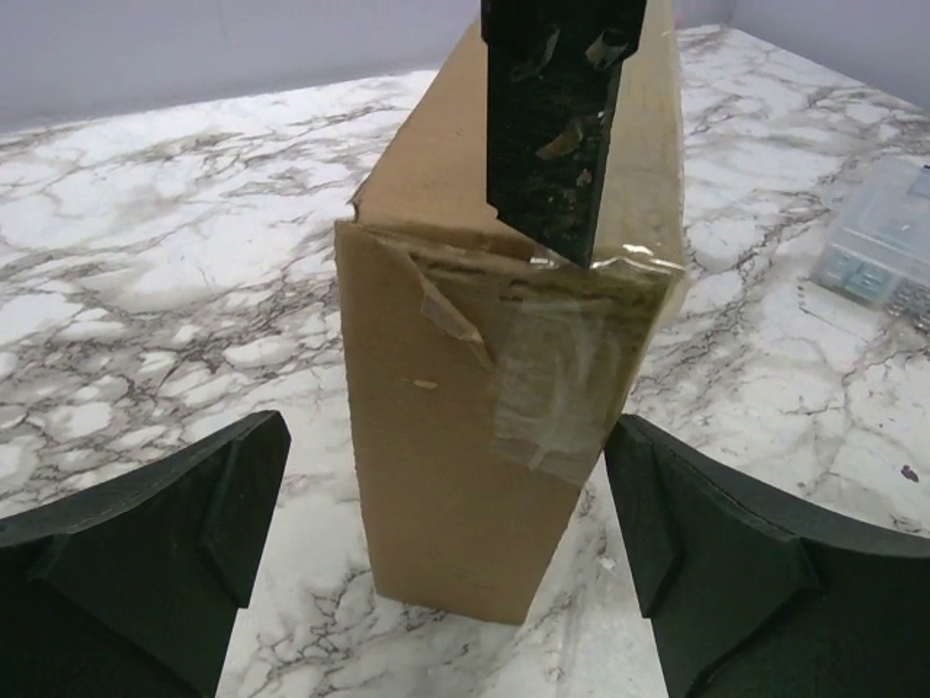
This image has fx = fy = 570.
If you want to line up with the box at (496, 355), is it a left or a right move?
Right!

